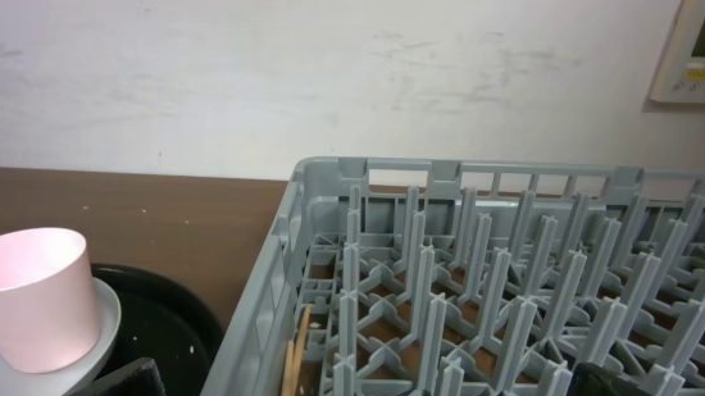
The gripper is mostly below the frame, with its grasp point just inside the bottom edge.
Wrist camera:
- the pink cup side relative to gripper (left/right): left
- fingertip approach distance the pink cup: 5.7 inches
